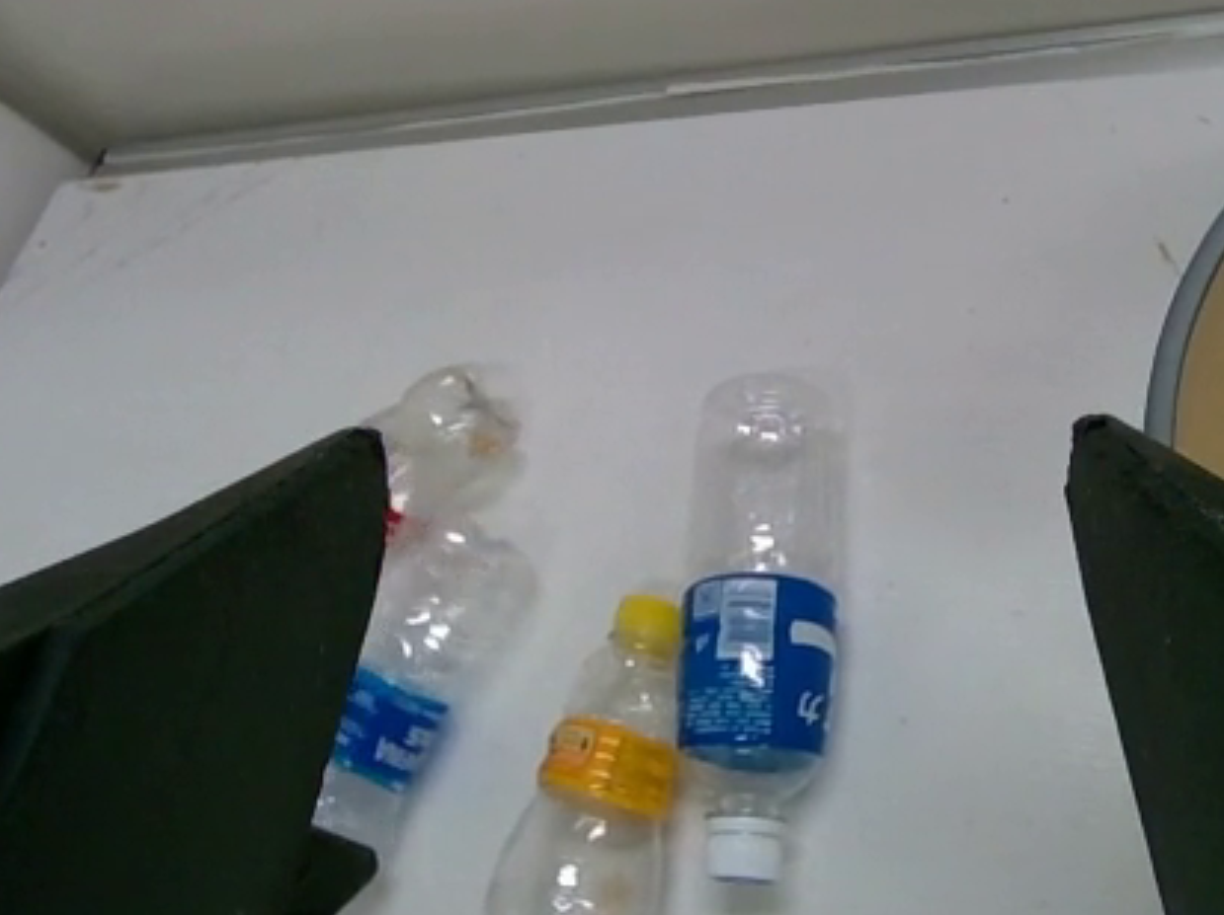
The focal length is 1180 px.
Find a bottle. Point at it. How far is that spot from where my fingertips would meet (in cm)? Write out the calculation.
Where the fingertips would meet: at (726, 447), depth: about 14.9 cm
Bottle: at (766, 510), depth: about 55.8 cm
Forward = object depth - fingertip depth = 55.8 - 14.9 = 40.9 cm
Right of the fingertips: about 0.5 cm
Down from the fingertips: about 8.3 cm
Distance = sqrt(forward^2 + right^2 + down^2) = sqrt(40.9^2 + 0.5^2 + 8.3^2) = 41.7 cm
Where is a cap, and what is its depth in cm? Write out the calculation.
Pixel: (745, 842)
Opposite edges: (709, 851), (783, 851)
Span in pixels = 783 - 709 = 74 px
True span: about 2.8 cm
Depth = focal length * true span / span in pixels = 1180 * 2.8 / 74 = 44.6 cm
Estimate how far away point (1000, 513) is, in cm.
52.3
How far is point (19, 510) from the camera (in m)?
0.735
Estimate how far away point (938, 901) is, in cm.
44.8
